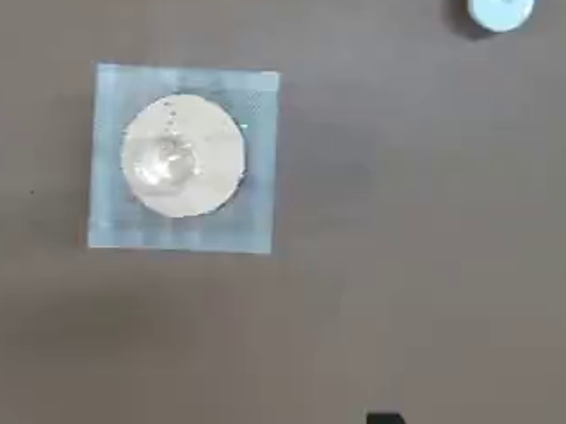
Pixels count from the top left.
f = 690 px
Please tell me the depth of the spot at (155, 82) as seen from the camera. I need it in centimetres. Tell me briefly. The depth of the spot at (155, 82) is 45.8 centimeters.
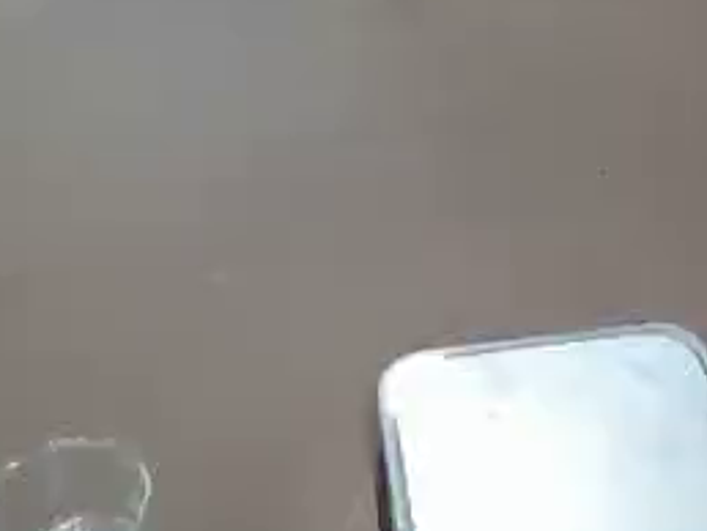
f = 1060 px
Please tell me the depth of the spot at (108, 316) as seen from the camera. I need it in centimetres. Tell me briefly. The depth of the spot at (108, 316) is 54.3 centimeters.
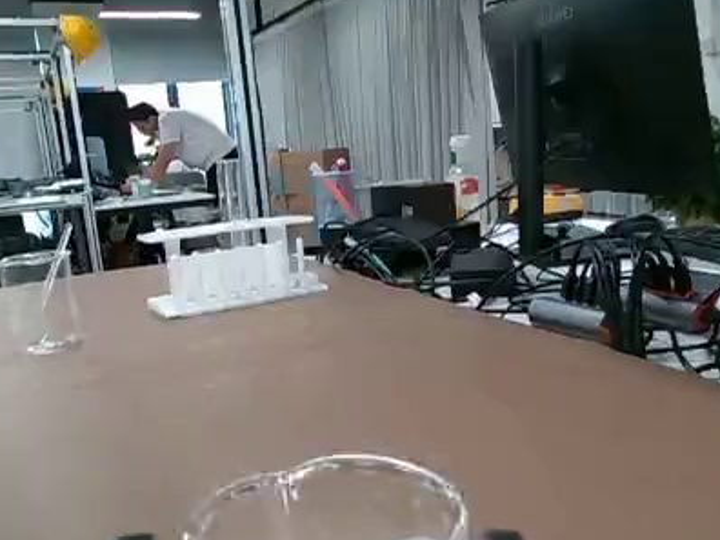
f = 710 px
Please tell me the depth of the spot at (437, 379) as seen from the camera. I need it in centimetres. Tell me briefly. The depth of the spot at (437, 379) is 55.1 centimeters.
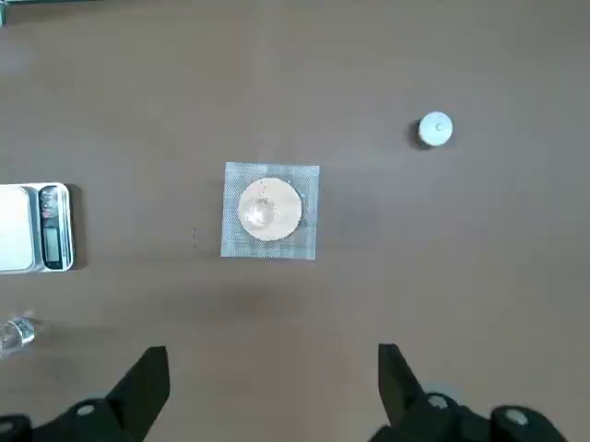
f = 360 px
Please tell me the depth of the white disc at (268, 210) as seen from the camera. I need it in centimetres. Tell me briefly. The depth of the white disc at (268, 210) is 46.5 centimeters.
